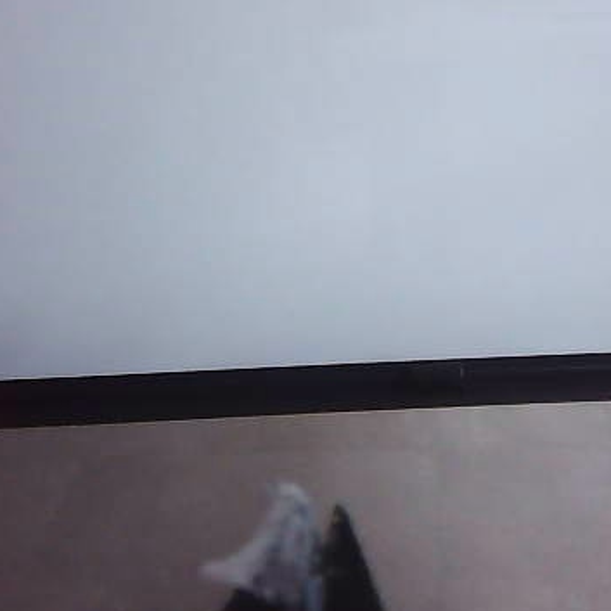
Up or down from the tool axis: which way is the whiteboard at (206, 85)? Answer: You'd move down.
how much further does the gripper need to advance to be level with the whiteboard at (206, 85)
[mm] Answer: 320 mm or so.
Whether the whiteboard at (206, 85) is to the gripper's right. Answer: no
